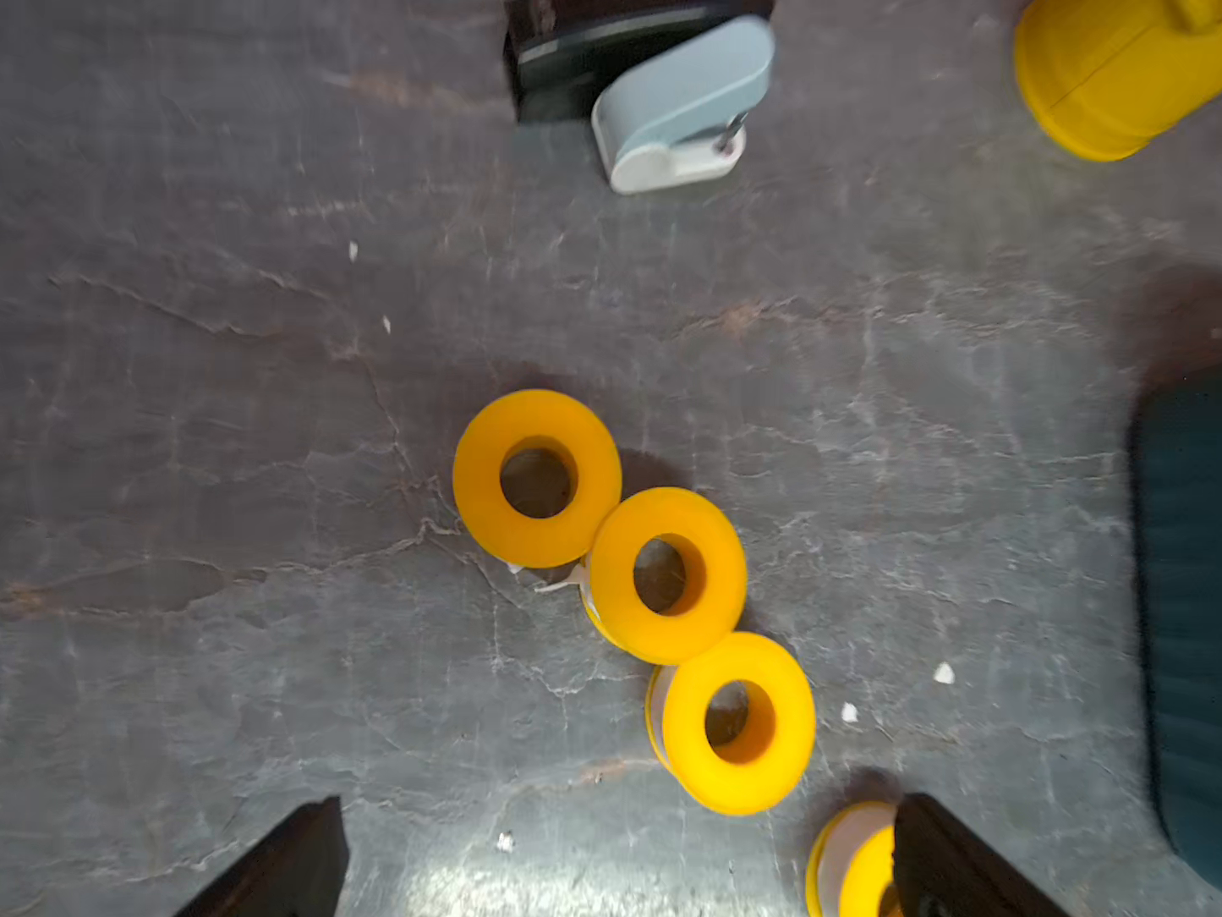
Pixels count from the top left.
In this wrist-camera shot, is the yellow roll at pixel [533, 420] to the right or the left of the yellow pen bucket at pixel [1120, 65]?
left
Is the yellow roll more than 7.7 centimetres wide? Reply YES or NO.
NO
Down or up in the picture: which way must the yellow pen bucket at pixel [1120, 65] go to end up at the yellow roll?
down
